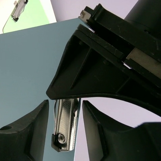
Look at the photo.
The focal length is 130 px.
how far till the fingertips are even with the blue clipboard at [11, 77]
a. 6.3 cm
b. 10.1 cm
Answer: a
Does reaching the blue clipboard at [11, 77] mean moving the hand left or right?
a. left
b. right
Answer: a
